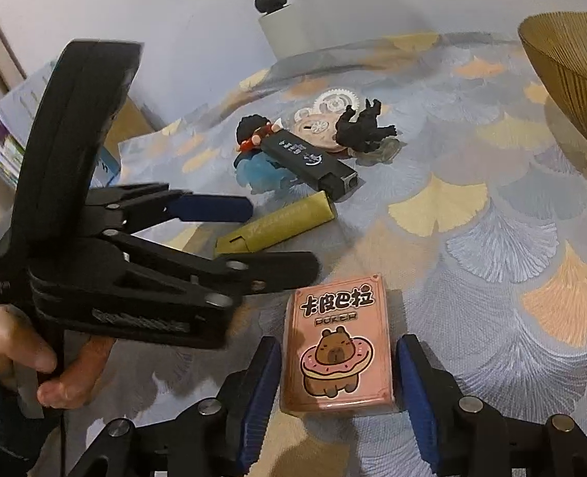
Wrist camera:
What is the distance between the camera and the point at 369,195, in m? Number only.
0.189
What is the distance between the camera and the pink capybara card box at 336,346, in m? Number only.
0.110
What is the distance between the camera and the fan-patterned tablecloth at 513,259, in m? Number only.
0.118
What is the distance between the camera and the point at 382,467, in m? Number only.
0.090
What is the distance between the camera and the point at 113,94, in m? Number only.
0.085
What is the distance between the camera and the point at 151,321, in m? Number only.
0.103
